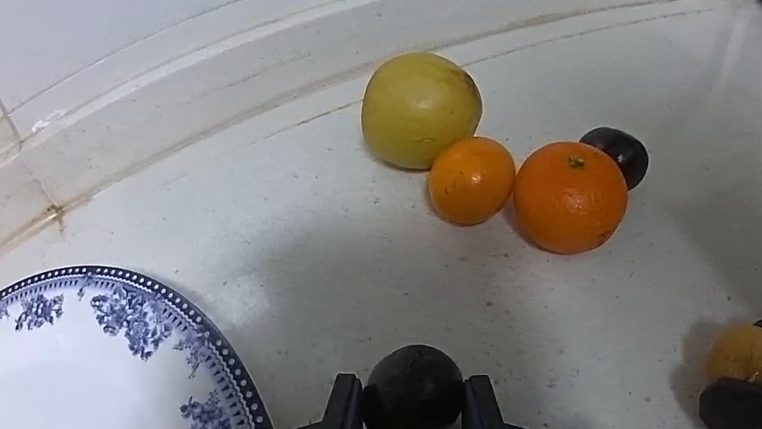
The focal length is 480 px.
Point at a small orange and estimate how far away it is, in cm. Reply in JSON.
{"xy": [569, 194], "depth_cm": 14.7}
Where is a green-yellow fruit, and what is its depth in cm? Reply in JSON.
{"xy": [423, 104], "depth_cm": 17.1}
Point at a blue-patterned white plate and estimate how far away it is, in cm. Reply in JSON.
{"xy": [83, 386], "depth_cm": 13.5}
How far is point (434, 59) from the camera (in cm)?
17.6
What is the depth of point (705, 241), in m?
0.17
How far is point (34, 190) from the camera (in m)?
0.19
